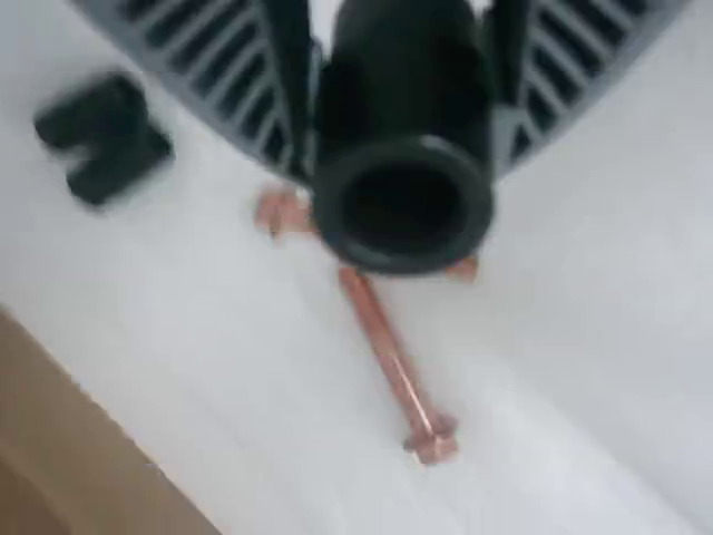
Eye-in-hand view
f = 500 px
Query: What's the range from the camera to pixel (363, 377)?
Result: 30 cm, roughly.
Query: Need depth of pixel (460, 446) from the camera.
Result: It's 29 cm away.
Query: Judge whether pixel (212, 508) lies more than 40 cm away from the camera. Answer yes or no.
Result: no
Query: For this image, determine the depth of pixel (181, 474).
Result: Depth: 28 cm.
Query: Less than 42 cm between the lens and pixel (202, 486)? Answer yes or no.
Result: yes
